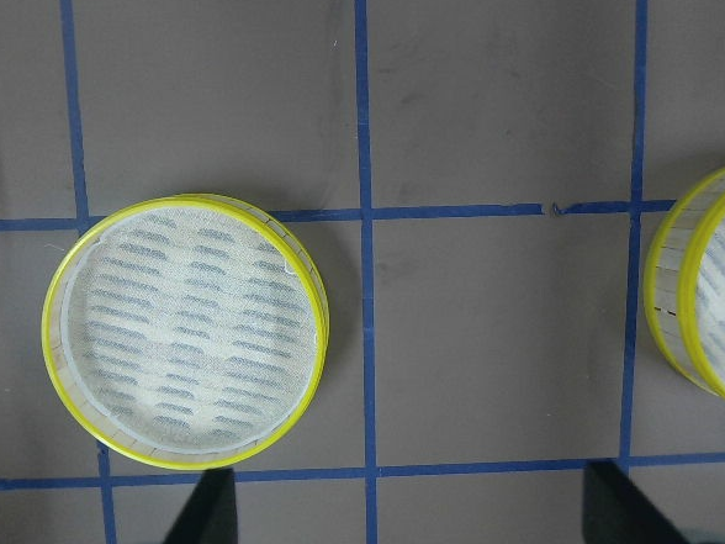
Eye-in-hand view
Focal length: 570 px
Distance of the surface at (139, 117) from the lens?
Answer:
around 481 mm
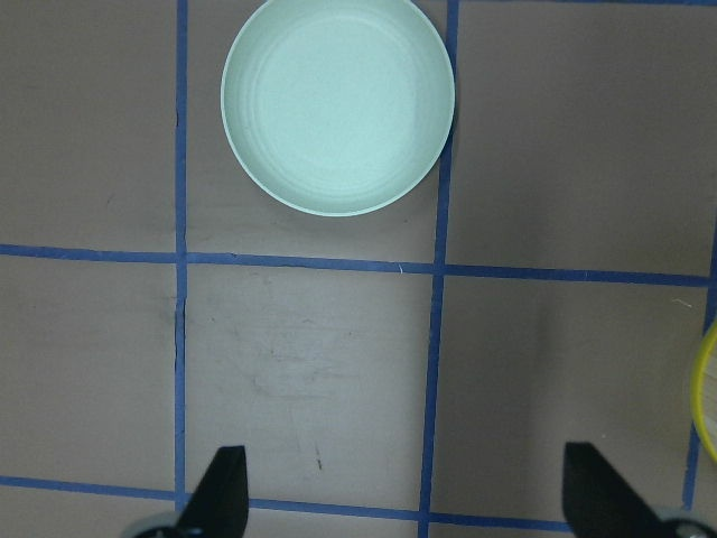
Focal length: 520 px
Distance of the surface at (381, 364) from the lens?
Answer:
around 489 mm
